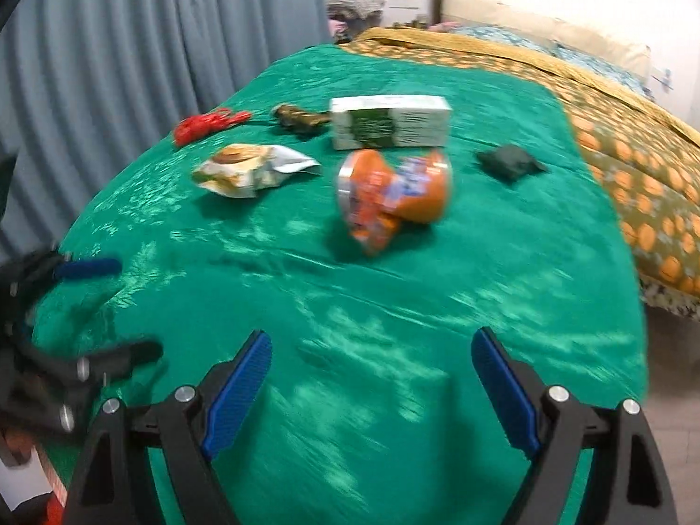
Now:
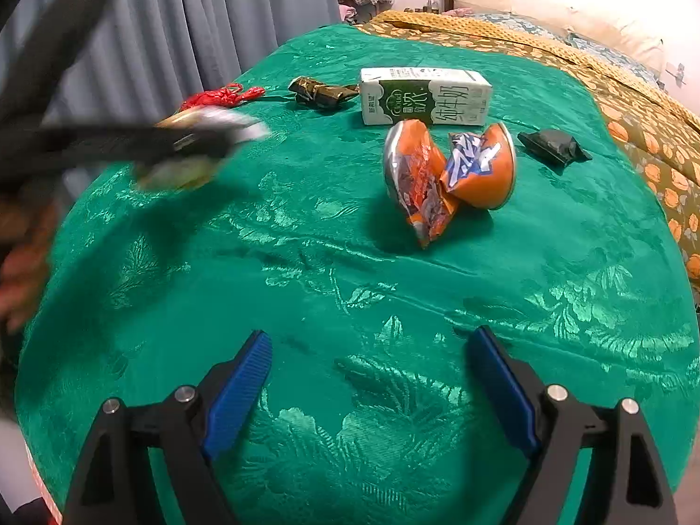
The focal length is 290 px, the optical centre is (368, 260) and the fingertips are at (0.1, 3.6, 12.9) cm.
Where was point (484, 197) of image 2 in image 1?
[420, 214]
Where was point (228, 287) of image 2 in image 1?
[216, 290]
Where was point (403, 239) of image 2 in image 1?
[352, 250]
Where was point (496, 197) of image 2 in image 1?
[432, 213]
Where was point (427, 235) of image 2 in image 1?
[373, 246]
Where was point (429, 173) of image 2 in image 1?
[374, 196]
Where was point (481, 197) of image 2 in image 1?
[417, 214]
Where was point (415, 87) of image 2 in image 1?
[379, 115]
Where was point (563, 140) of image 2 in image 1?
[516, 156]
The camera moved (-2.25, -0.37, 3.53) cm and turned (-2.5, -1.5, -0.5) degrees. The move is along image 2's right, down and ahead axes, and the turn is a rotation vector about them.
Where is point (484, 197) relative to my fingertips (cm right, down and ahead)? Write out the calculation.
Match in image 1: (420, 214)
Lens distortion: too large to triangulate
Depth by eye ≈ 13.4 cm
Right of the camera ≈ 5.8 cm
Down from the camera ≈ -3.2 cm
Offset = (right, down, depth) - fingertips = (5.8, -3.2, 13.4) - (0.1, 3.6, 12.9) = (5.7, -6.8, 0.5) cm
Between the fingers? no
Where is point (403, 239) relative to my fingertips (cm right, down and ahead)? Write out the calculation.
Match in image 1: (352, 250)
Lens distortion: small
Without the rotation = (352, 250) rotated by (2.5, 1.5, 0.5) degrees = (360, 237)
Shift in x = 360 - 403 = -43 px
Pixels from centre = 360 - 368 = -8 px
Depth = (focal length × move right - pixels from centre × move ahead) / shift = (290 × (-2.25) - (-8) × 3.53) / (-43) = (-652.5 - (-28.24)) / (-43) = -624.26 / (-43) = 14.5 cm
Right of the camera = (x - centre x) × depth / focal length = (403 - 368) × 14.5 / 290 = 1.8 cm
Down from the camera = (y - centre y) × depth / focal length = (239 - 260) × 14.5 / 290 = -1.1 cm
Offset = (right, down, depth) - fingertips = (1.8, -1.1, 14.5) - (0.1, 3.6, 12.9) = (1.7, -4.7, 1.6) cm
Between the fingers? no
